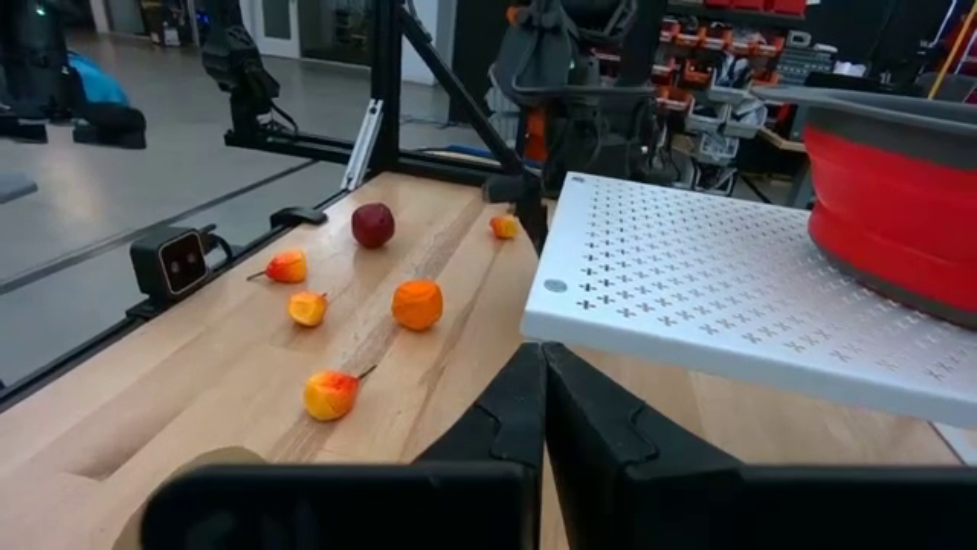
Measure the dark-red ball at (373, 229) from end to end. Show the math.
Physical size ≈ 4.8 cm
Endpoints: (373, 203), (373, 248)
Size in pixels = 248 − 203 = 45 px
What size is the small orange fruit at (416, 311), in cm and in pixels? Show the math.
Physical size ≈ 4.1 cm
Endpoints: (416, 280), (416, 330)
Size in pixels = 330 − 280 = 50 px
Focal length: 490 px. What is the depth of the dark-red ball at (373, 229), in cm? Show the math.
Distance from the camera = focal length × physical size ÷ size in pixels = 490 × 4.8 ÷ 45 = 52.3 cm
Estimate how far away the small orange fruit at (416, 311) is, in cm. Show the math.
Distance from the camera = focal length × physical size ÷ size in pixels = 490 × 4.1 ÷ 50 = 40.2 cm
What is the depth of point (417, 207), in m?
0.673
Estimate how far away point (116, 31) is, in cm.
529.8
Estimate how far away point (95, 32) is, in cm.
538.7
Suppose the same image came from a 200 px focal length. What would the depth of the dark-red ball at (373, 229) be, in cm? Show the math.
Distance from the camera = focal length × physical size ÷ size in pixels = 200 × 4.8 ÷ 45 = 21.3 cm
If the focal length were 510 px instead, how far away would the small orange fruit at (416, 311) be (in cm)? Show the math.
Distance from the camera = focal length × physical size ÷ size in pixels = 510 × 4.1 ÷ 50 = 41.8 cm
